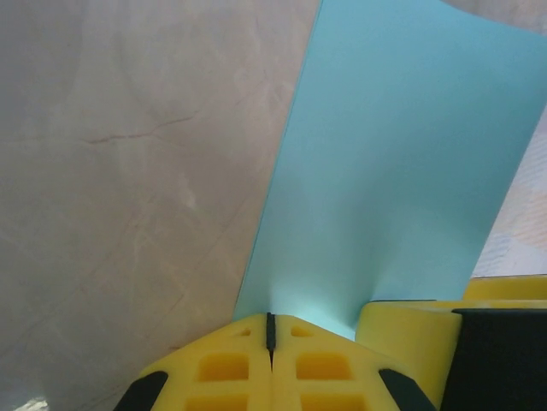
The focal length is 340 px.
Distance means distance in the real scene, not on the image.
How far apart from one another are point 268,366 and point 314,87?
2.31 inches

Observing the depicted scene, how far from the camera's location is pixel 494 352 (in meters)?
0.069

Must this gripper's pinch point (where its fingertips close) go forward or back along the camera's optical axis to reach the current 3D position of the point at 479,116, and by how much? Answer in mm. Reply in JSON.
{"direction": "forward", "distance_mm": 26}

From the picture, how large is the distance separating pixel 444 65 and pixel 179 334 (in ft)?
0.344

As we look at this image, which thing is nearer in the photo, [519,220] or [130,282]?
[130,282]

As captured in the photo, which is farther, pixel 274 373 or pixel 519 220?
pixel 519 220

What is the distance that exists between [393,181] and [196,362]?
0.074 metres

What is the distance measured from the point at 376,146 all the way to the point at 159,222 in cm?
6.2

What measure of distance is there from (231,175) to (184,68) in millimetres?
22

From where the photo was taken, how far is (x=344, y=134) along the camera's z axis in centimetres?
8.5

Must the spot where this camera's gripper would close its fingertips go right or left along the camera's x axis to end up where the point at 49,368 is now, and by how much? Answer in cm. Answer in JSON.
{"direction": "left", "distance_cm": 4.0}

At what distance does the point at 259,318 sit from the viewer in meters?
0.085

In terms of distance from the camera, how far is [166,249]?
0.066 meters

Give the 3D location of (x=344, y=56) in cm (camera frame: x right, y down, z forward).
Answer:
(1.7, -3.4, 7.6)

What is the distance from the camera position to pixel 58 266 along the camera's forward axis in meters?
0.054

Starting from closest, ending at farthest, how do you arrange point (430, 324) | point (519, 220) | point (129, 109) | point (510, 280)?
point (129, 109) → point (430, 324) → point (510, 280) → point (519, 220)

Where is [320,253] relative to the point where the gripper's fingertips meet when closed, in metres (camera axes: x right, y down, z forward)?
(0.014, -0.022, 0.002)

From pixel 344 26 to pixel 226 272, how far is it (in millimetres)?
61

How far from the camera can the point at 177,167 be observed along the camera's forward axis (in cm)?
6.1

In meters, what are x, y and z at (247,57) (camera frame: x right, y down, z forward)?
(-0.004, -0.027, 0.062)

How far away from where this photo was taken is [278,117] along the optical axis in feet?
0.234

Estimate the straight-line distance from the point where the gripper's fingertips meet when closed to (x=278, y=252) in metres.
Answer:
0.025

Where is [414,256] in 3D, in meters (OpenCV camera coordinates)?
(0.055, 0.019, 0.125)

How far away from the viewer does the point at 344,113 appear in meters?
0.083

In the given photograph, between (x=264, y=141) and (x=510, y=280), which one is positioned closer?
(x=264, y=141)

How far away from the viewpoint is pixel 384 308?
97 mm

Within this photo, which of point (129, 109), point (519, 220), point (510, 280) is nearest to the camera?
point (129, 109)
